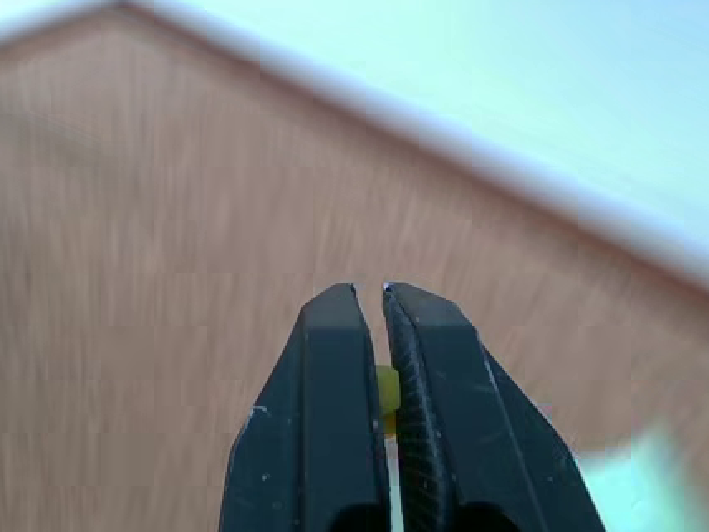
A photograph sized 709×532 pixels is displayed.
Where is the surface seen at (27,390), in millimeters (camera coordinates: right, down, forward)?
(-77, 29, 148)

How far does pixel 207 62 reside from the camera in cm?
25.7

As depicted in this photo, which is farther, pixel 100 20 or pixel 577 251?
pixel 100 20

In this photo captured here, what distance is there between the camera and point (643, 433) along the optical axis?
0.491 feet

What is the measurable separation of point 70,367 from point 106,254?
39mm

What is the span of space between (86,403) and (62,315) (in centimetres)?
3.0

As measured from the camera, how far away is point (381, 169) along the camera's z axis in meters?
0.21

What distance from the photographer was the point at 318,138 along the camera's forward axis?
224mm

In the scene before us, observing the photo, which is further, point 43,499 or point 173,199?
point 173,199

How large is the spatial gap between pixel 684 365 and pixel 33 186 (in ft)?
0.63

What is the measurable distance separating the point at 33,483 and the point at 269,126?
5.50 inches

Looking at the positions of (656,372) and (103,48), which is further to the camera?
(103,48)

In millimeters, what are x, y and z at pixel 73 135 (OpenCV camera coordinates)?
(-99, -46, 221)

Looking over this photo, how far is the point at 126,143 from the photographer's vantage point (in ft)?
0.72

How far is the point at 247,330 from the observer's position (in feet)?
0.54

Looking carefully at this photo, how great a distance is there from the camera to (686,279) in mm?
184

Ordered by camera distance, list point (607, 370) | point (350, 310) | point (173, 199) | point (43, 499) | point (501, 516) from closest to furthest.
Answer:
point (501, 516) → point (350, 310) → point (43, 499) → point (607, 370) → point (173, 199)

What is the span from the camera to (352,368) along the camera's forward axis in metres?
0.07

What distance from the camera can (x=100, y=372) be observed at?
6.04 inches

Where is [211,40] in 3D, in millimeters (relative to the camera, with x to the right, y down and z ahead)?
(-61, -95, 268)

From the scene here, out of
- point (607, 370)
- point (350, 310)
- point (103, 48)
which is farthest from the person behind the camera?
point (103, 48)

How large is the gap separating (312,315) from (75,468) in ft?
0.28
